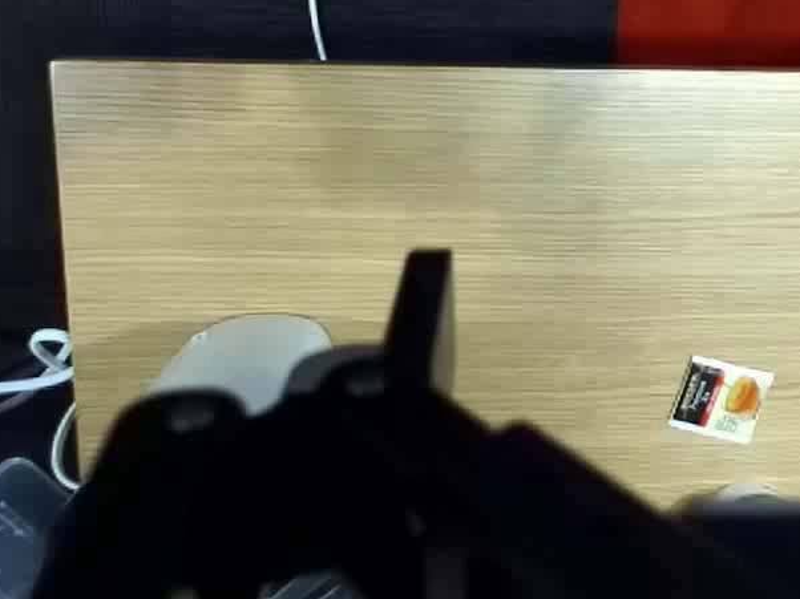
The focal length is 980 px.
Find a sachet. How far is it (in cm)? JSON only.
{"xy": [722, 399], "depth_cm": 71.5}
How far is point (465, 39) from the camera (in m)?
1.445
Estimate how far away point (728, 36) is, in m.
1.491
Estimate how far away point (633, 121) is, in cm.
66.0
